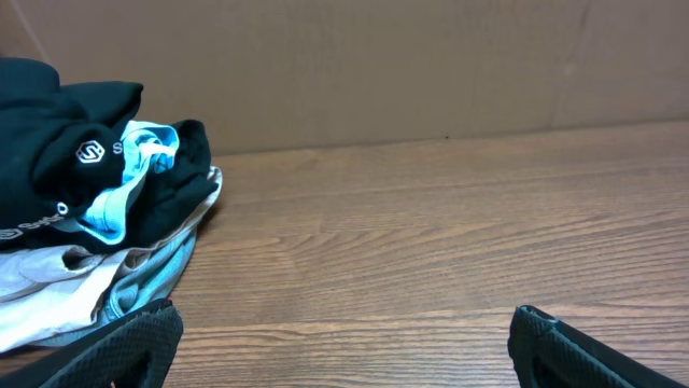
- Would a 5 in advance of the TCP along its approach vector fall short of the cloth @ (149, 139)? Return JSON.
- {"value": true}
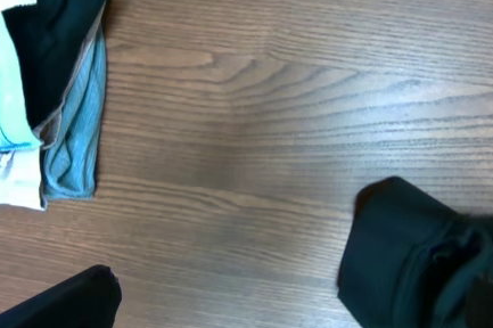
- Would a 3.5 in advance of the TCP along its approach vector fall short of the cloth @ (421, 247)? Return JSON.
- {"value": true}
